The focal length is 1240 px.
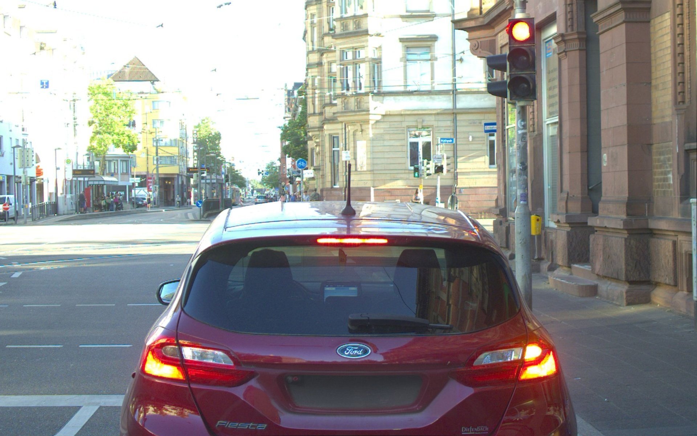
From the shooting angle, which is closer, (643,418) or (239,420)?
(239,420)

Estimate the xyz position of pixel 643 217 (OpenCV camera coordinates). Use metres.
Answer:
(3.46, 0.05, 14.46)

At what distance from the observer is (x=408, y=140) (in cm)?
6279

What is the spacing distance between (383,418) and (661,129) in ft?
36.3

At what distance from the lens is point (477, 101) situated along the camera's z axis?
62.3 m

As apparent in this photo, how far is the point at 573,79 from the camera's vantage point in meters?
17.7

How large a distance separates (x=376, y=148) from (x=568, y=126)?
1715 inches

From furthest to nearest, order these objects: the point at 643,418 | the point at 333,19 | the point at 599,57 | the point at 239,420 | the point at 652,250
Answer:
the point at 333,19, the point at 599,57, the point at 652,250, the point at 643,418, the point at 239,420

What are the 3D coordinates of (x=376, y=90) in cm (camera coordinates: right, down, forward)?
(154, -614, 6229)

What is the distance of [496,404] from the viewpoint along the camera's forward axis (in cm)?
421

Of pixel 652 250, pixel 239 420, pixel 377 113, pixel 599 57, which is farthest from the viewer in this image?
pixel 377 113

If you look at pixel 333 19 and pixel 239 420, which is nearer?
pixel 239 420

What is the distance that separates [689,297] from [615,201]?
2.21m

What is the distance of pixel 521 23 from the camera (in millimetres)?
22679

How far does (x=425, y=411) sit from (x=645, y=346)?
7663 mm

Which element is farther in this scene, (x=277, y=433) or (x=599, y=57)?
(x=599, y=57)

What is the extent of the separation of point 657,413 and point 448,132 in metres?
54.8

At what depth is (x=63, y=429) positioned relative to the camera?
8.05 metres

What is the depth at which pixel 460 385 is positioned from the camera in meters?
4.17

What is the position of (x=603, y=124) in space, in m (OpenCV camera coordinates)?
(3.58, -1.23, 17.31)

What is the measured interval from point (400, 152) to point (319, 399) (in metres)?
58.8

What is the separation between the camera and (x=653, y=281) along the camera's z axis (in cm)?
1441

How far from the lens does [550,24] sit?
1910cm
